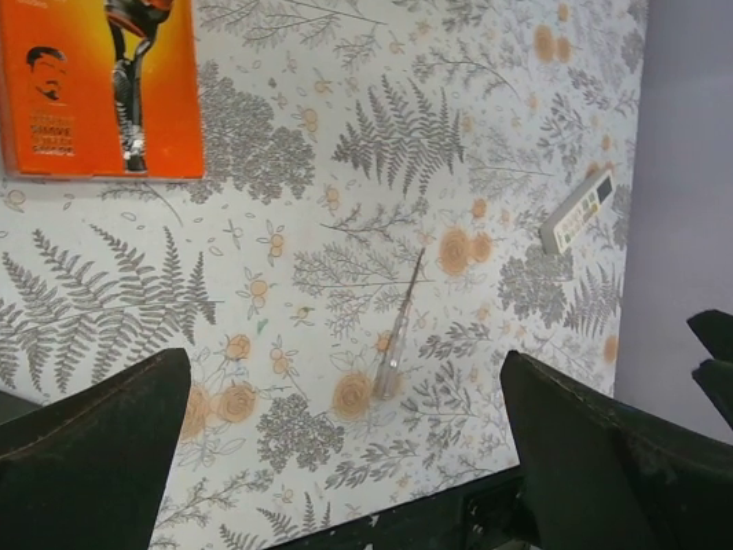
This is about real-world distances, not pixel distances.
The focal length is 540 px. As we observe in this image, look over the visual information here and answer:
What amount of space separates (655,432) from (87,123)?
29.2cm

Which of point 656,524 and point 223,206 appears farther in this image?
point 223,206

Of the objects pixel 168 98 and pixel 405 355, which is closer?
pixel 168 98

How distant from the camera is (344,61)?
41.9 centimetres

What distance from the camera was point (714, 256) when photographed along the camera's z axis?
0.727m

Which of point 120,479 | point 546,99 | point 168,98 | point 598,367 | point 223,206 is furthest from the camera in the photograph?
point 598,367

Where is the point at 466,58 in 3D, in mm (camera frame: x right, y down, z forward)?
(93, -201, 513)

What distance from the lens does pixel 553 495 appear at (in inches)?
4.41

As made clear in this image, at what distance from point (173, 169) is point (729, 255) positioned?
0.712 m

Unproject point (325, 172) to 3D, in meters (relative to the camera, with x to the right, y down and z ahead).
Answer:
(-0.031, -0.077, 0.412)

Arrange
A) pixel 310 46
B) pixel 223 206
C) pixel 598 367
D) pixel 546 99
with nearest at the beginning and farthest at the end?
pixel 223 206, pixel 310 46, pixel 546 99, pixel 598 367

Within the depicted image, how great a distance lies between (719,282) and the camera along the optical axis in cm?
72.0

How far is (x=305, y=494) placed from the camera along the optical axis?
0.414 metres

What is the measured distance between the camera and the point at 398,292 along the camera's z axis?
469mm

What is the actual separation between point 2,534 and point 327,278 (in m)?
0.352

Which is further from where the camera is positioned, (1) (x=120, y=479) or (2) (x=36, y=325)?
(2) (x=36, y=325)

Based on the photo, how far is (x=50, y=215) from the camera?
29.0cm

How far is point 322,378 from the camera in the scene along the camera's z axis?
420 millimetres

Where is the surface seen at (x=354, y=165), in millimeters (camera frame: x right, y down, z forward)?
(-10, -86, 429)

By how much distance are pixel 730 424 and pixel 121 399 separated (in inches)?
10.61

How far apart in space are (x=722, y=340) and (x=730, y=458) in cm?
30.0

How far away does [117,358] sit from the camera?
31.7cm
